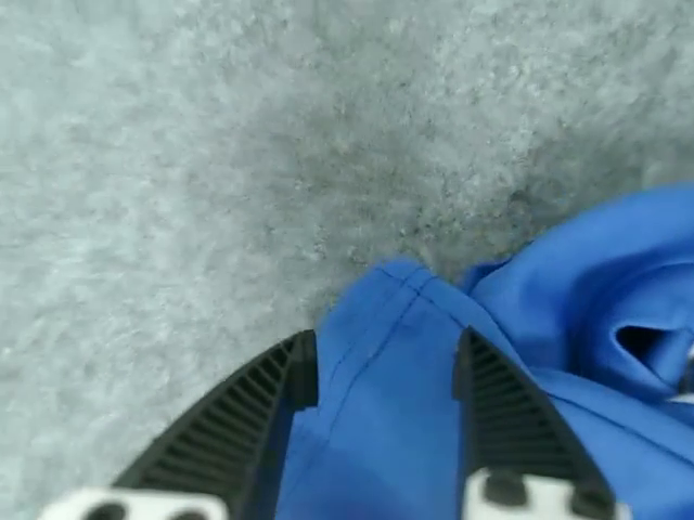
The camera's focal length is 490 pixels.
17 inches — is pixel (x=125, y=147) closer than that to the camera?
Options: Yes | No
Yes
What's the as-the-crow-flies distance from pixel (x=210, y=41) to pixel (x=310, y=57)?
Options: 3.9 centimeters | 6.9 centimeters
3.9 centimeters
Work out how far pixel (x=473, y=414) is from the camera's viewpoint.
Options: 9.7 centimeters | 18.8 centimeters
9.7 centimeters
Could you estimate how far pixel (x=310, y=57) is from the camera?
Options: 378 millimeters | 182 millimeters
182 millimeters
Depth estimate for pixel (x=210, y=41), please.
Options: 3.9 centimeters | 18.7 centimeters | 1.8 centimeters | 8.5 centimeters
18.7 centimeters
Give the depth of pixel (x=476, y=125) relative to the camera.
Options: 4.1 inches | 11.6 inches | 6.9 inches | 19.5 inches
6.9 inches
